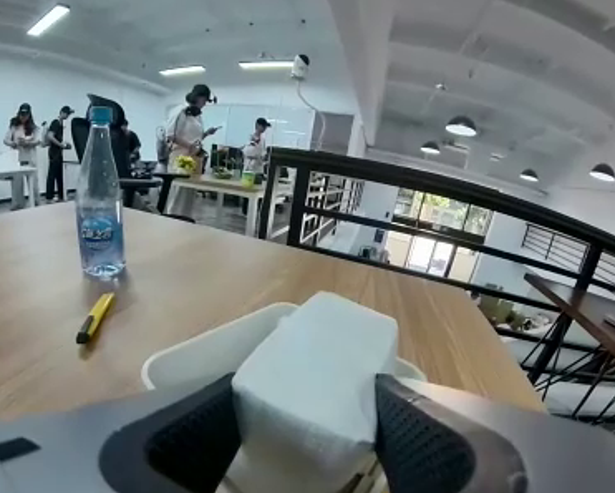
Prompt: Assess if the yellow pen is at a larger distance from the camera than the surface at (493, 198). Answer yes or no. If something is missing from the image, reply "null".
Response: no

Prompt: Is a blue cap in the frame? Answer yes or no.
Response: yes

